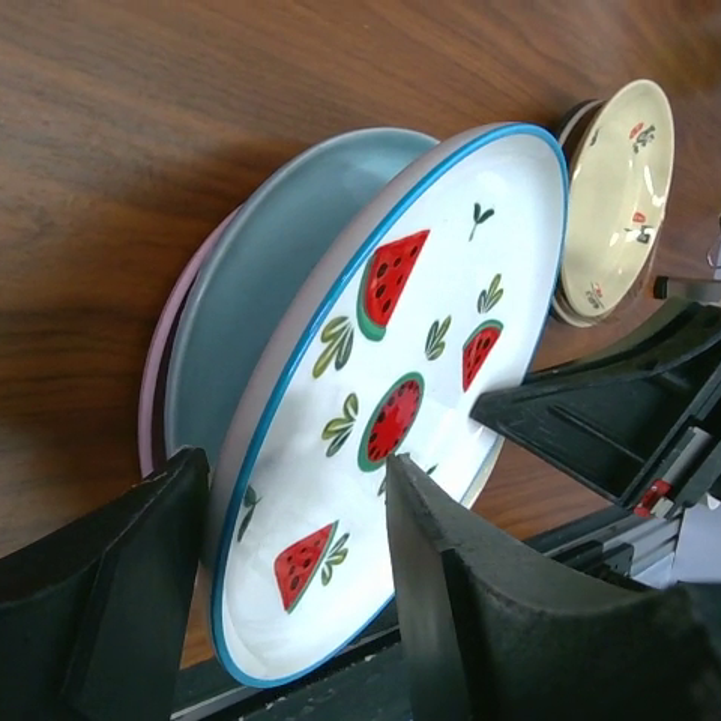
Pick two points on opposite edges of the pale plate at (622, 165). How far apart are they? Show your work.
Actual span ≈ 15.2 cm
Opposite edges: (605, 315), (631, 84)
Span in pixels = √((631 - 605)² + (315 - 84)²) = 232 px
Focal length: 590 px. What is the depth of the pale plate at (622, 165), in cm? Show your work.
Distance = focal length · actual span / span in pixels = 590 · 15.2 / 232 = 38.7 cm
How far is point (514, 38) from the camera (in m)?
0.34
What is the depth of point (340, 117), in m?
0.26
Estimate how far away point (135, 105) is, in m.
0.20
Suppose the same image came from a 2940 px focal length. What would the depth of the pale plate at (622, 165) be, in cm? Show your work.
Distance = focal length · actual span / span in pixels = 2940 · 15.2 / 232 = 192.6 cm
